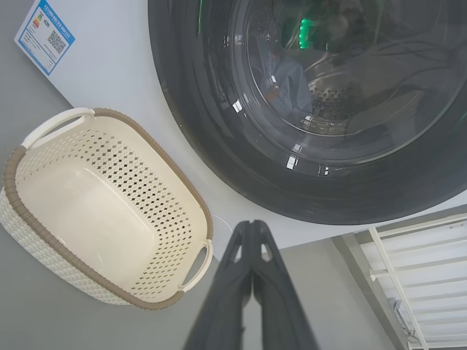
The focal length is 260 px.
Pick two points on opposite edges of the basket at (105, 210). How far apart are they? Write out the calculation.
Actual size ≈ 28.9 cm
Endpoints: (29, 134), (186, 291)
Apparent size = √((186 − 29)² + (291 − 134)²) = 222 px
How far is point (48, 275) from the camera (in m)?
0.354
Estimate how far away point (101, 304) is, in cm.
39.8
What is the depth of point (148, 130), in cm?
44.0
